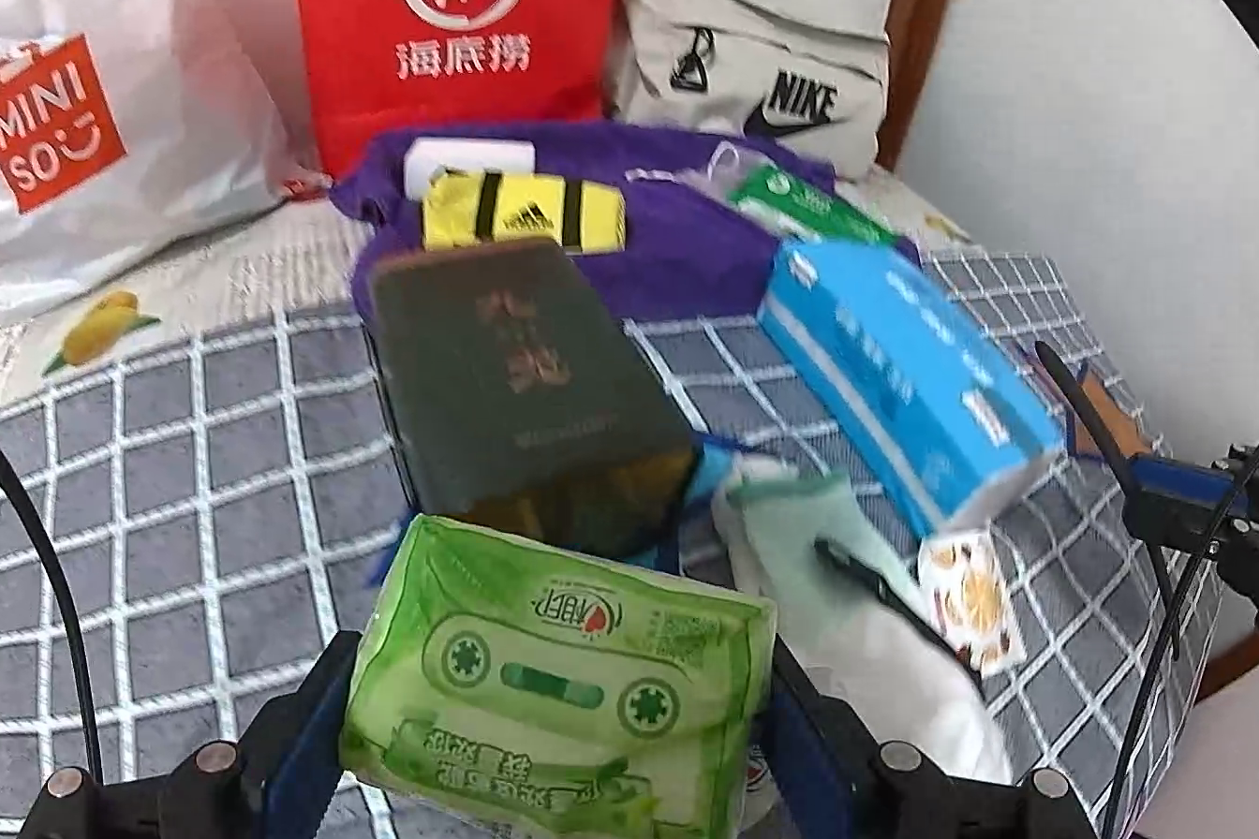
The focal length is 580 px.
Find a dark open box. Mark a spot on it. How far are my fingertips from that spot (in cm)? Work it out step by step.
Where the fingertips would meet: at (555, 639), depth ≈ 13.1 cm
Dark open box: at (520, 392), depth ≈ 16.4 cm
Forward = object depth − fingertip depth = 16.4 − 13.1 = 3.3 cm
Right of the fingertips ≈ -1.0 cm
Down from the fingertips ≈ -6.3 cm
Straight-line distance = √(forward² + right² + down²) = √(3.3² + (-1.0)² + (-6.3)²) = 7.2 cm
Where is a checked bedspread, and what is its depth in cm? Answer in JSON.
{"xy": [192, 495], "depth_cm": 20.0}
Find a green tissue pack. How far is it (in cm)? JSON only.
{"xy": [557, 701], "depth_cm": 9.0}
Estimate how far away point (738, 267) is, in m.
0.27
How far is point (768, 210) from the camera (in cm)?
36.1
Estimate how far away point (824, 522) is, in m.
0.20
